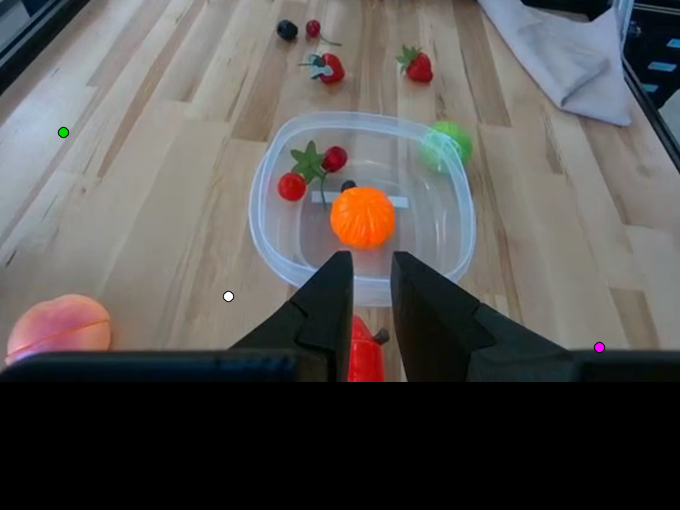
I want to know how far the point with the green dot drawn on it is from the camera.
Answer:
14.8 inches
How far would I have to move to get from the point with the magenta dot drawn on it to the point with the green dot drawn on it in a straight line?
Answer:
19.7 inches
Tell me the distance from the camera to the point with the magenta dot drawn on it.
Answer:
11.7 inches
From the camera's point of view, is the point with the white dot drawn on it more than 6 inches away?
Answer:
yes
